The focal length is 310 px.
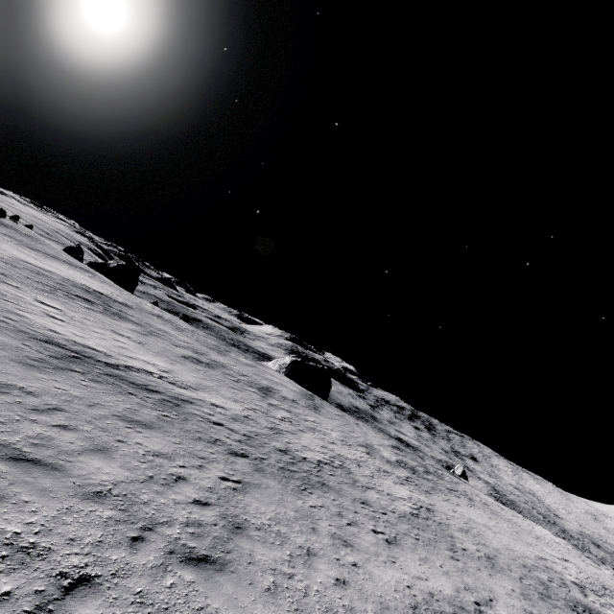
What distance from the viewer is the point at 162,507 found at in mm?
7148

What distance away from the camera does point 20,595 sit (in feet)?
13.4

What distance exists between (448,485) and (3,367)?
35155mm

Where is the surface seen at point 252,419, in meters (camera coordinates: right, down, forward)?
(-3.31, 6.88, 18.75)

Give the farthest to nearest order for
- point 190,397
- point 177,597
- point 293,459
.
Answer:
point 190,397
point 293,459
point 177,597

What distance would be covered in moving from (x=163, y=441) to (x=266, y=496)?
388 cm

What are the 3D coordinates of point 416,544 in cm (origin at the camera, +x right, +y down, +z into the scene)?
(463, 1000, 1293)

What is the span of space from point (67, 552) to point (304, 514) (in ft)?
23.9

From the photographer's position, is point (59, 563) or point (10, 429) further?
point (10, 429)

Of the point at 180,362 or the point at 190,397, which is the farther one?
the point at 180,362

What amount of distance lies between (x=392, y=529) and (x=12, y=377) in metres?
15.1

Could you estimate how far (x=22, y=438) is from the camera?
6.94 metres

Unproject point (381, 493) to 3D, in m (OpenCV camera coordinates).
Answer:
(4.23, 10.63, 17.48)

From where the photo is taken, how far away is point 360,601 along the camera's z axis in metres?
7.55

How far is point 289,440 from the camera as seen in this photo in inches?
722

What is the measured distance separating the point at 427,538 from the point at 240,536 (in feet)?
36.4

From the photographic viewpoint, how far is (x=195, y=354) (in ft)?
102

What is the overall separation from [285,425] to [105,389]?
503 inches

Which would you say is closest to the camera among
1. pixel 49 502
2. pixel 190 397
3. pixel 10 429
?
pixel 49 502

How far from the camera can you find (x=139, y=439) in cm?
955

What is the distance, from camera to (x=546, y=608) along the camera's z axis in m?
13.3

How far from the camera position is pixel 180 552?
6.15 m

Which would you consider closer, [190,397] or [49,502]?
[49,502]
